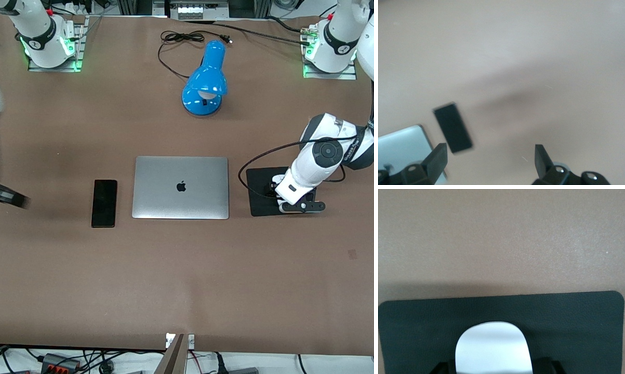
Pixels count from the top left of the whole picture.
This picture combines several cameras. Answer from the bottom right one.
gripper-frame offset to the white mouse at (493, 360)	4 millimeters to the left, 15 millimeters up and 22 millimeters back
